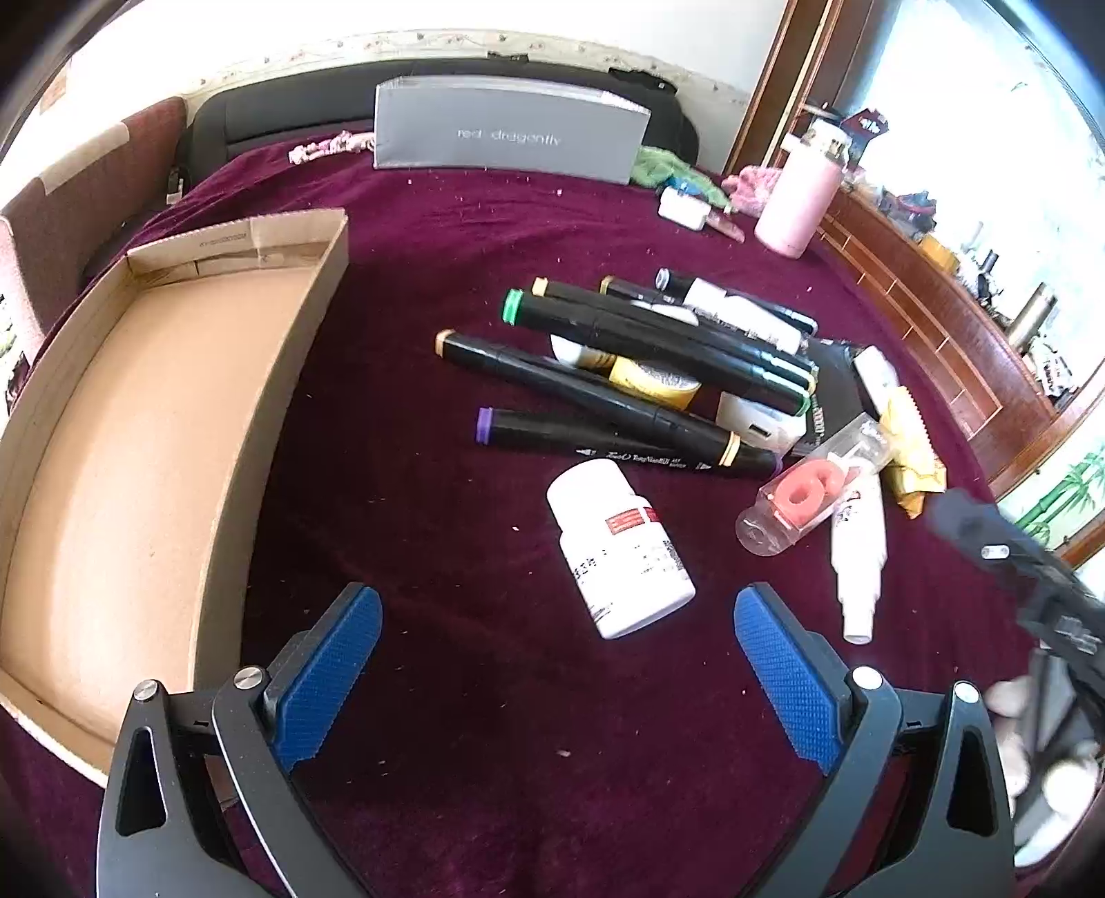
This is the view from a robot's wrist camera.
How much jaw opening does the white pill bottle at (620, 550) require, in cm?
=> About 3.2 centimeters
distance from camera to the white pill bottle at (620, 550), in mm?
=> About 124 millimeters
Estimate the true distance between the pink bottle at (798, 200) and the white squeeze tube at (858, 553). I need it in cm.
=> About 40.1 centimeters
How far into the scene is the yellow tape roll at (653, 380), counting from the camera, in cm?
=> About 17.0 centimeters
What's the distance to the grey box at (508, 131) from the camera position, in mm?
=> About 321 millimeters
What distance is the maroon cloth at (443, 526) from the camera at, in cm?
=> About 14.8 centimeters
